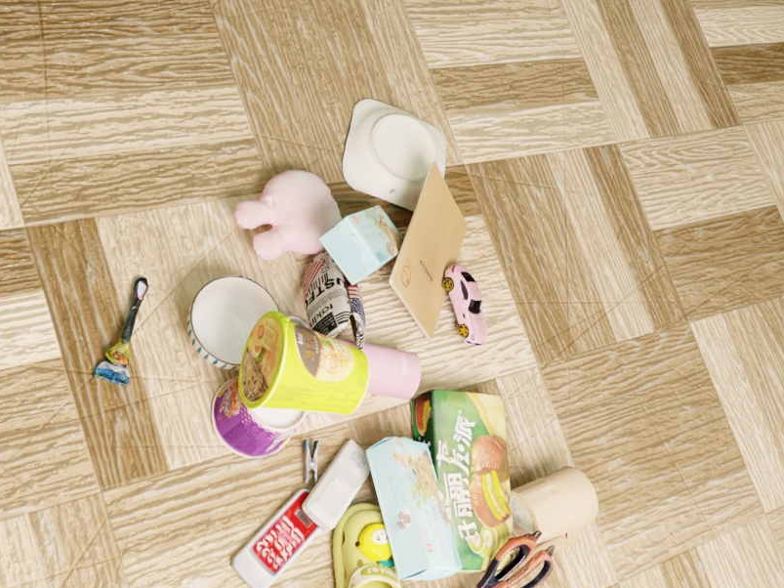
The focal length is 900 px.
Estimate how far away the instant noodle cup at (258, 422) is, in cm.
109.2
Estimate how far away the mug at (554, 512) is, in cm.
122.4
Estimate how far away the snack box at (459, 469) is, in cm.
119.6
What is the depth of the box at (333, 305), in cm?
117.2
